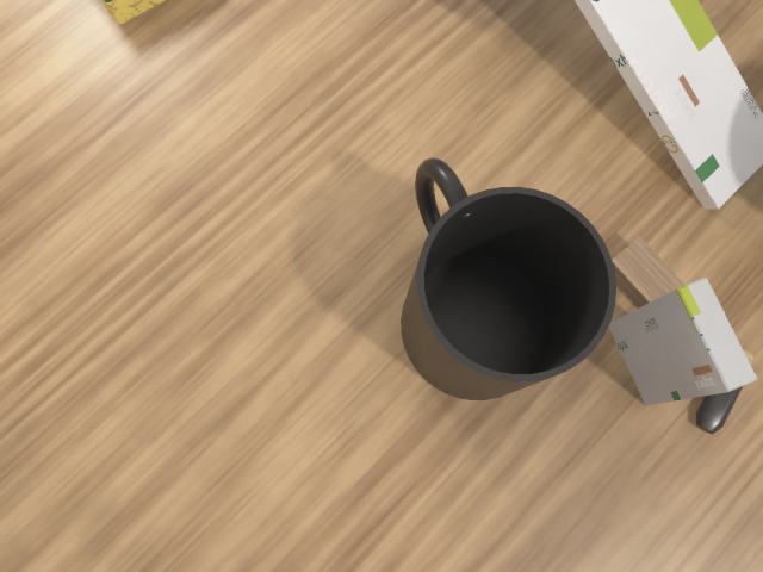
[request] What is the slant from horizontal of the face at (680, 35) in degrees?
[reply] ~25°.
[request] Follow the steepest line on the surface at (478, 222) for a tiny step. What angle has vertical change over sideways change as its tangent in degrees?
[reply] ~90°.
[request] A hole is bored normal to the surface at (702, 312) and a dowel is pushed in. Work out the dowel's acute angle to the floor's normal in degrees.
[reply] ~0°.
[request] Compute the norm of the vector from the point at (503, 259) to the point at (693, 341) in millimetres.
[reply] ~115 millimetres.
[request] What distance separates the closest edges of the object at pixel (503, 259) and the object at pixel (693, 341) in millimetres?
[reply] ~33 millimetres.
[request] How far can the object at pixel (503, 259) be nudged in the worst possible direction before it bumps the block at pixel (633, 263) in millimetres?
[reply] ~40 millimetres.
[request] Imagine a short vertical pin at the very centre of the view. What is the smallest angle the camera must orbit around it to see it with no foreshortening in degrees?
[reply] ~77°.
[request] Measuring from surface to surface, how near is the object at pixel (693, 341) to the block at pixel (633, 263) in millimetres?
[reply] ~6 millimetres.
